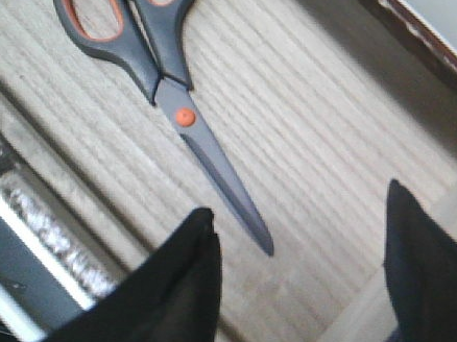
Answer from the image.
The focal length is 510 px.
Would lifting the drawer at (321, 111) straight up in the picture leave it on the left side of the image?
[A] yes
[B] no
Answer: [B] no
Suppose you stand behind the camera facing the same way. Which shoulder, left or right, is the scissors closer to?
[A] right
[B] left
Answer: [B] left
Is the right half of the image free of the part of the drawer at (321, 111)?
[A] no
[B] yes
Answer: [A] no
